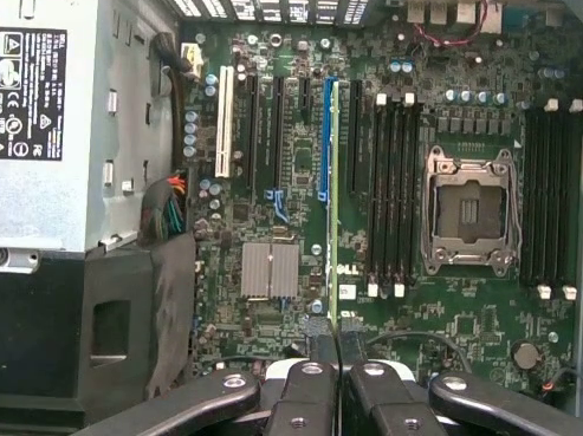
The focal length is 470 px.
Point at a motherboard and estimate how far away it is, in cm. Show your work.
Pixel: (362, 161)
Opposite edges: (189, 199), (570, 199)
Apparent size = 570 - 189 = 381 px
Physical size ≈ 30.3 cm
Depth = focal length * physical size / apparent size = 470 * 30.3 / 381 = 37.4 cm
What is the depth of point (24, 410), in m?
0.23
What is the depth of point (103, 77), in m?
0.24
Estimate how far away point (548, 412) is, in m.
0.09
